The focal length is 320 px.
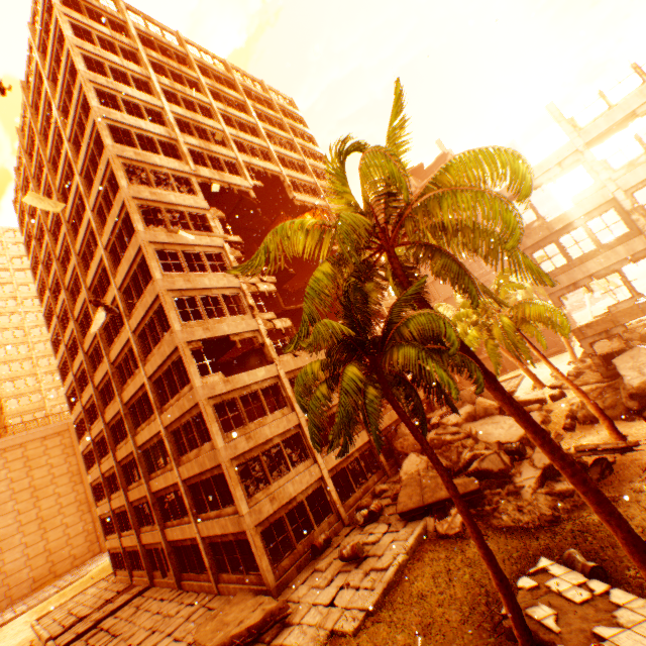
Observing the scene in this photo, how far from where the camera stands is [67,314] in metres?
31.1

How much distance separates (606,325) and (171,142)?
95.4 feet

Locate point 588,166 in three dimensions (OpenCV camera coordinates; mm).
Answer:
(14114, -8329, 17141)

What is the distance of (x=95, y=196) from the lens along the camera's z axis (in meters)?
20.6

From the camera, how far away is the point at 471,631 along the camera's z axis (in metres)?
8.23

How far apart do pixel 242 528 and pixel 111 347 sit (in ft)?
51.7

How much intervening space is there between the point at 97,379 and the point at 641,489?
31.4 m

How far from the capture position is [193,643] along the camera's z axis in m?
12.8

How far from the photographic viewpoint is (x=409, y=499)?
1479 centimetres

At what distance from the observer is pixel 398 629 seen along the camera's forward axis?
8750 millimetres

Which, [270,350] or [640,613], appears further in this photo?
[270,350]

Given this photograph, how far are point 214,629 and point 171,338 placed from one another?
12.0 m

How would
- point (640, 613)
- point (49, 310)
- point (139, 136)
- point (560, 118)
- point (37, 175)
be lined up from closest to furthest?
1. point (640, 613)
2. point (560, 118)
3. point (139, 136)
4. point (37, 175)
5. point (49, 310)

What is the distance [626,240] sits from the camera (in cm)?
1661

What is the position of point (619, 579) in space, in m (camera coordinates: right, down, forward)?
(7.49, 6.49, 8.16)

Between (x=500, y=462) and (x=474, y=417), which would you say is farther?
(x=474, y=417)

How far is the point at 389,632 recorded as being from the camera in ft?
29.5

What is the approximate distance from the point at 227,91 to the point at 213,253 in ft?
68.3

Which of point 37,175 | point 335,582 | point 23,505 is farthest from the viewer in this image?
point 23,505

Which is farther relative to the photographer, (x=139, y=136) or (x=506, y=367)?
(x=506, y=367)

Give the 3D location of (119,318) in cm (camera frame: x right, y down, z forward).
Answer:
(-1330, -30, 2112)

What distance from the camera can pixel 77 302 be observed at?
2667cm

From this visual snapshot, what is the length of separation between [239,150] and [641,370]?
3263 cm
